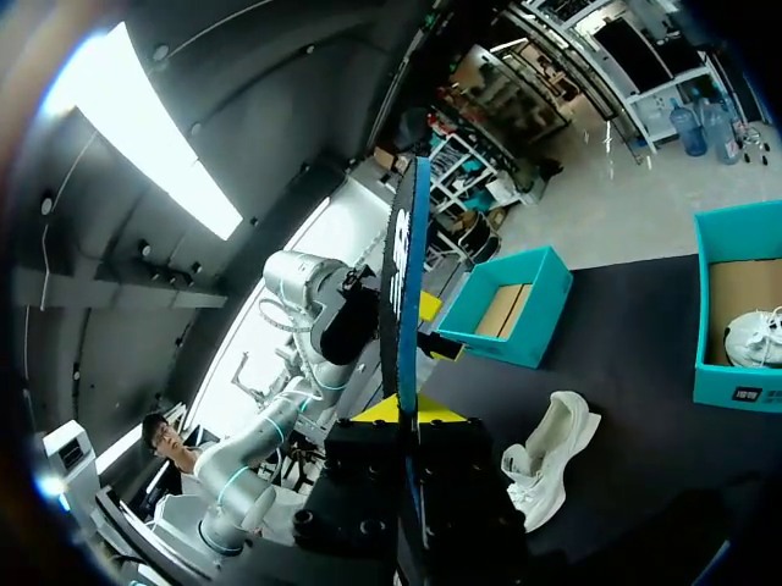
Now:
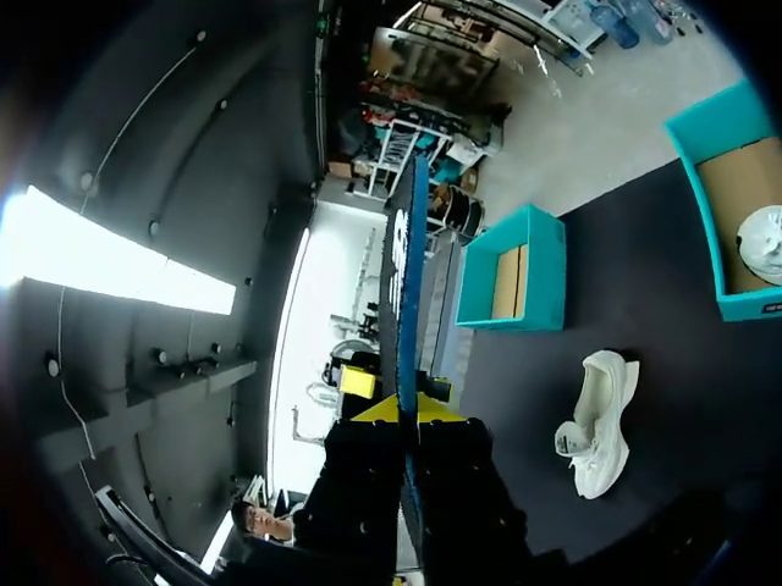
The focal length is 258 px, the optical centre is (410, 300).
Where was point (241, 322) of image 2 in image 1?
[229, 256]
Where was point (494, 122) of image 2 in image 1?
[541, 175]
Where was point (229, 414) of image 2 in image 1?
[180, 335]
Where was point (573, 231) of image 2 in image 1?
[577, 288]
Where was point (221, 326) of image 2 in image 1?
[211, 250]
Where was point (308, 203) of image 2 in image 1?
[340, 175]
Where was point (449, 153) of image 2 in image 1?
[488, 185]
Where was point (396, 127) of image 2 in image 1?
[451, 141]
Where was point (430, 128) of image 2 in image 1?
[482, 156]
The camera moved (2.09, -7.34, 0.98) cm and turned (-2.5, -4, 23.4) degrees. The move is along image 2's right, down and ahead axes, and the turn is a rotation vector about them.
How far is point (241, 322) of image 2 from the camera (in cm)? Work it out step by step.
Match in image 1: (229, 256)
Lens distortion: too large to triangulate
Depth ≈ 420.6 cm
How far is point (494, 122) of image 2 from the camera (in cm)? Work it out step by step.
Match in image 1: (541, 175)
Lens distortion: too large to triangulate
Depth ≈ 270.7 cm
